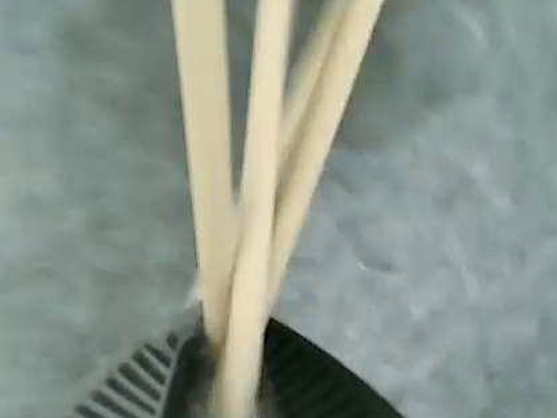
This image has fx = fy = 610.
**Question:** So how much further back is pixel (x=463, y=314) than pixel (x=12, y=110), then in inches?
**Answer:** 0.9 in

**Question:** Let me know the depth of pixel (x=341, y=209). [inches]
**Answer:** 6.1 in

**Question:** What's the distance from my viewpoint to pixel (x=544, y=252) in inches?
**Answer:** 6.3 in

